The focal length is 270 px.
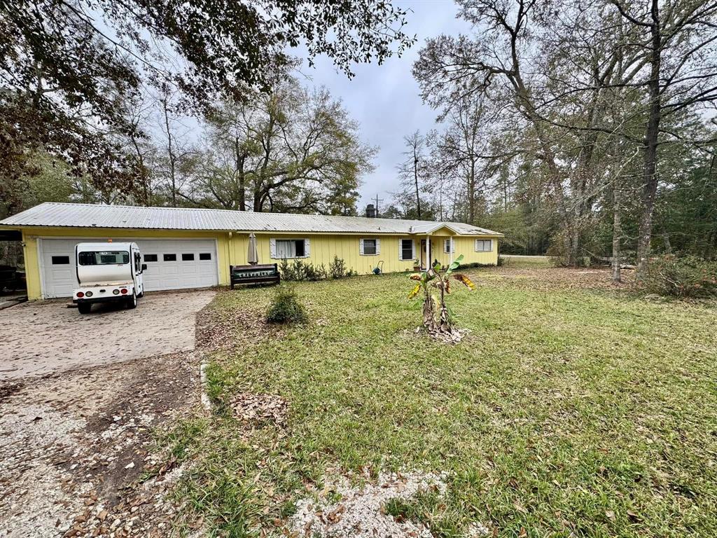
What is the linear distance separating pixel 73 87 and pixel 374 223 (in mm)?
14057

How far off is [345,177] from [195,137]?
1109 cm

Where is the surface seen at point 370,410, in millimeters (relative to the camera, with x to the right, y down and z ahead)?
(133, 1530, 2932)

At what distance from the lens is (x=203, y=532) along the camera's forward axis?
1.68 metres

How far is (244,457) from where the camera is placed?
2.29 metres

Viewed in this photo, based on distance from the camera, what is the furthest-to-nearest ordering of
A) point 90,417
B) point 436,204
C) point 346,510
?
point 436,204
point 90,417
point 346,510

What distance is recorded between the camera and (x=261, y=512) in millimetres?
1817

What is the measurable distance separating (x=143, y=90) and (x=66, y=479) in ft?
17.3

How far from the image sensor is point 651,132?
29.1 feet

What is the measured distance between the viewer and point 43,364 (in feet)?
13.5

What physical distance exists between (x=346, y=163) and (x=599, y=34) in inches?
607

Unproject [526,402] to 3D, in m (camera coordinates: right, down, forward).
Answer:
(1.89, 1.50, 3.04)

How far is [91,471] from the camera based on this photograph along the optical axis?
2.11 m

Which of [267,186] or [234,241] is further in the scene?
[267,186]

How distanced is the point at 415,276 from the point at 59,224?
11.3 m

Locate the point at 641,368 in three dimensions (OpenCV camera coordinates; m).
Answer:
(3.91, 1.38, 3.73)

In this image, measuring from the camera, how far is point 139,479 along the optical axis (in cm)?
205

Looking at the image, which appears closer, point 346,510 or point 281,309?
point 346,510

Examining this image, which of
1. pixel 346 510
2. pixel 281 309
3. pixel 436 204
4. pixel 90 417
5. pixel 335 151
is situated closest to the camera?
pixel 346 510

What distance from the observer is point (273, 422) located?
9.00ft

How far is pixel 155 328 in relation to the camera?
5.79 meters

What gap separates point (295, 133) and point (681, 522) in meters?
23.8

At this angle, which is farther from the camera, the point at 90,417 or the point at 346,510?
the point at 90,417
